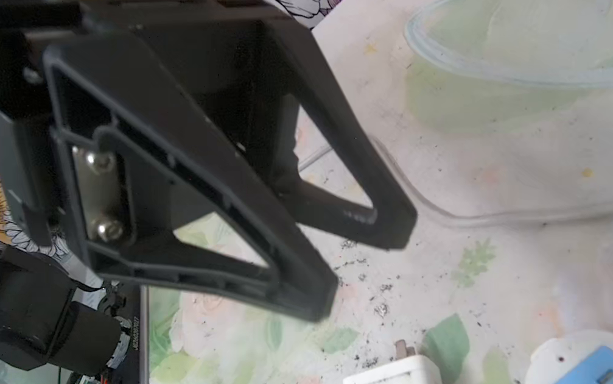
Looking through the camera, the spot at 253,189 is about 10.9 cm away.
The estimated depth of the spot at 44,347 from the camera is 37.5 cm.
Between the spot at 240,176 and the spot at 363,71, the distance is 39.5 cm.
